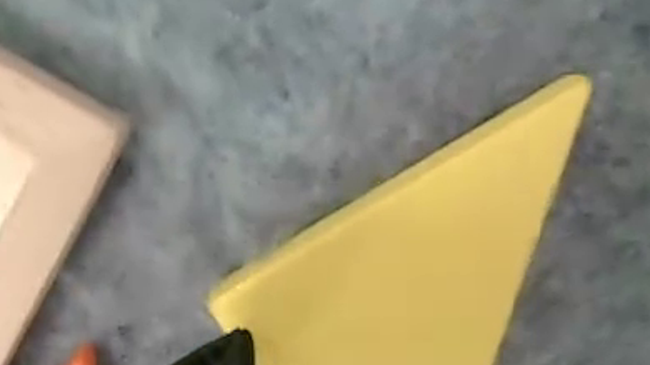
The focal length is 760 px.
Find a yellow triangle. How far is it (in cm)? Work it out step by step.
Position in the image: (379, 315)
Endpoints: (277, 250), (504, 333)
Apparent size = √((504 − 277)² + (333 − 250)²) = 242 px
Physical size ≈ 4.4 cm
Distance from the camera = focal length × physical size ÷ apparent size = 760 × 4.4 ÷ 242 = 13.8 cm
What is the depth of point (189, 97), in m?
0.126
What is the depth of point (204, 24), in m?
0.122
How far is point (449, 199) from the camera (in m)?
0.129
